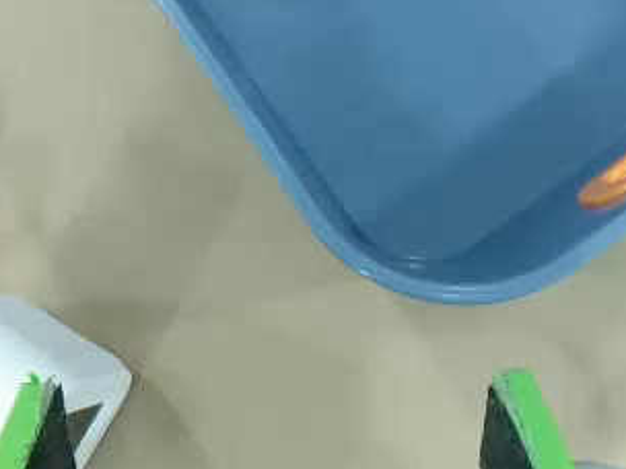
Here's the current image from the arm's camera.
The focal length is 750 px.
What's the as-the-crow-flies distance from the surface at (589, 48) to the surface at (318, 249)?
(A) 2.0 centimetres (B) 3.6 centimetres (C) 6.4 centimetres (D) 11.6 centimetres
(D)
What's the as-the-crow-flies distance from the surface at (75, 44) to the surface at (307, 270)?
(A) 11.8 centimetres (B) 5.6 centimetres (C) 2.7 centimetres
(A)
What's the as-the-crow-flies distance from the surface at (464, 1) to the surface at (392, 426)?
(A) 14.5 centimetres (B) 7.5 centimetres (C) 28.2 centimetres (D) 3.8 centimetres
(A)
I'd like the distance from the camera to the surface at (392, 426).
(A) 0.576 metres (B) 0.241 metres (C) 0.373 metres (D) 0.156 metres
(B)
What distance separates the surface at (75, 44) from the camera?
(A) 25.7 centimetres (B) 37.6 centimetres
(A)
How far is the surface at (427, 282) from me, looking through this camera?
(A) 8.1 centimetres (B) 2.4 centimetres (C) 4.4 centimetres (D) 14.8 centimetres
(D)
